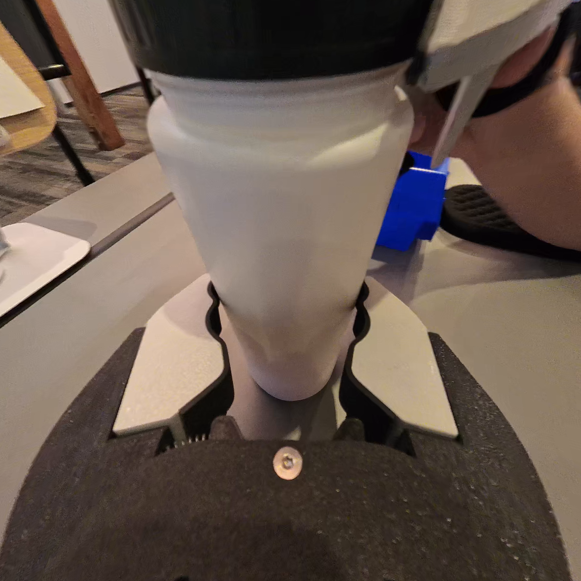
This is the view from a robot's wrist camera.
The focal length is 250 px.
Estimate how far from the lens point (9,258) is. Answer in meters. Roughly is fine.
0.30 m

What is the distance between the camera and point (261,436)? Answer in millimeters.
176 mm

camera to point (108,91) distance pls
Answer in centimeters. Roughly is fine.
396 cm

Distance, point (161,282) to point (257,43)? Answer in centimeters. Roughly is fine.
28 cm

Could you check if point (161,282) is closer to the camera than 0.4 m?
yes

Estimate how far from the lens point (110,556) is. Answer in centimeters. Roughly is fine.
4 cm

